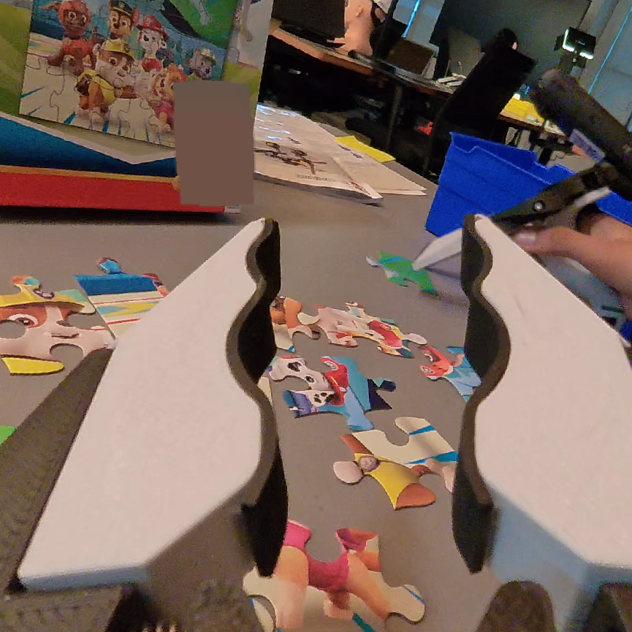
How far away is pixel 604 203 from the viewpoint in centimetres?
64.4

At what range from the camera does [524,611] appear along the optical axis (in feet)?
0.191

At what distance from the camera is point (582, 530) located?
0.065m

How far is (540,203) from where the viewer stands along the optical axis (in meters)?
0.396

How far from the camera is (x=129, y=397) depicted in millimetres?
88

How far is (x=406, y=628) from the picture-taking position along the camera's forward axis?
0.652 feet

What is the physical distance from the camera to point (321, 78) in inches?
107.83

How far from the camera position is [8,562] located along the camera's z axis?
69mm
